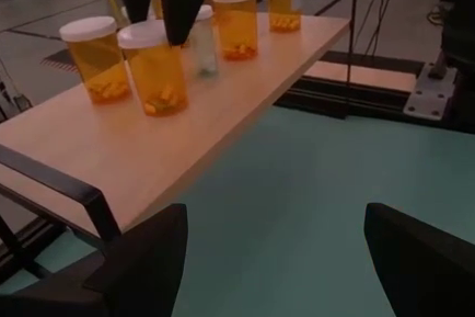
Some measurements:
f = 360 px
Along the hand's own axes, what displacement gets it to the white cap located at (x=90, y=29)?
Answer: 13.5 cm left, then 5.7 cm up, then 20.5 cm forward
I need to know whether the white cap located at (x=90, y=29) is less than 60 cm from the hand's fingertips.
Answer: yep
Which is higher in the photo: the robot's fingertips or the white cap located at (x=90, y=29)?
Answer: the white cap located at (x=90, y=29)
